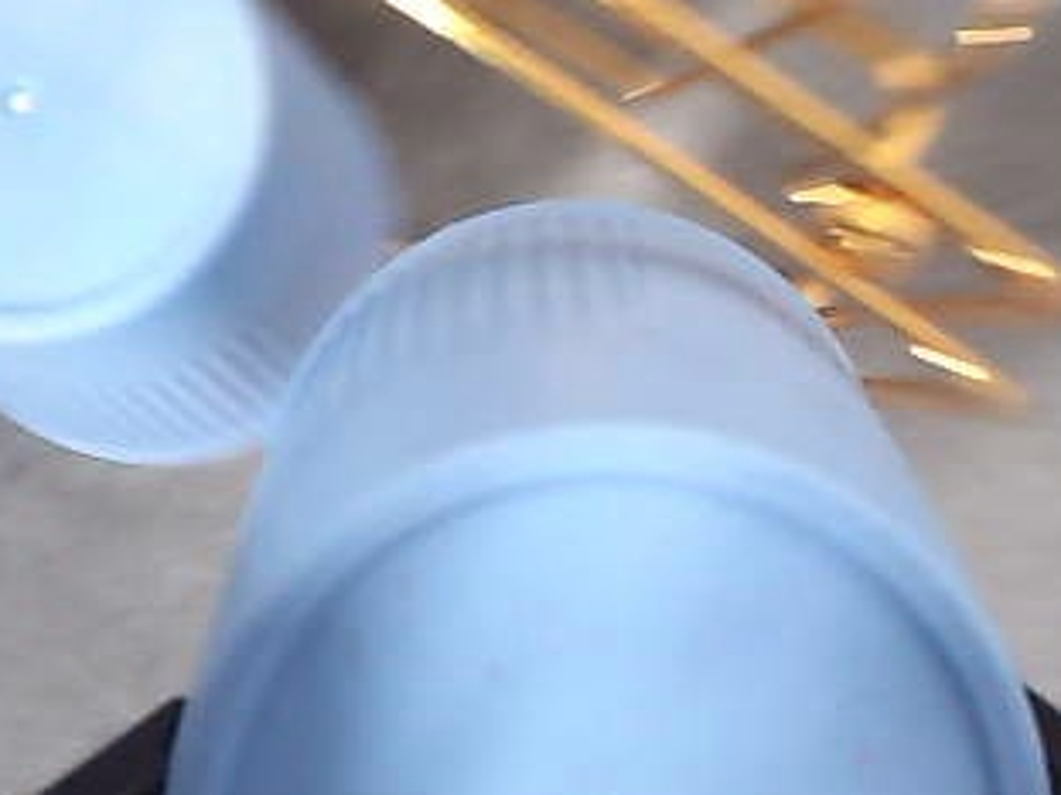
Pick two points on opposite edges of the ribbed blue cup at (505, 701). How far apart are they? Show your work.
Physical span ≈ 5.0 cm
Endpoints: (196, 701), (1021, 701)
Span in pixels = 1021 - 196 = 825 px
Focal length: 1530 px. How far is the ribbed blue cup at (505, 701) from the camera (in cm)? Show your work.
Depth = focal length * physical span / span in pixels = 1530 * 5.0 / 825 = 9.3 cm
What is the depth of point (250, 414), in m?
0.240
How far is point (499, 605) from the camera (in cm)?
9.2
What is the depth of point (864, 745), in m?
0.094
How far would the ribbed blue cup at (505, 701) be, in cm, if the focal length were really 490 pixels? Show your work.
Depth = focal length * physical span / span in pixels = 490 * 5.0 / 825 = 3.0 cm
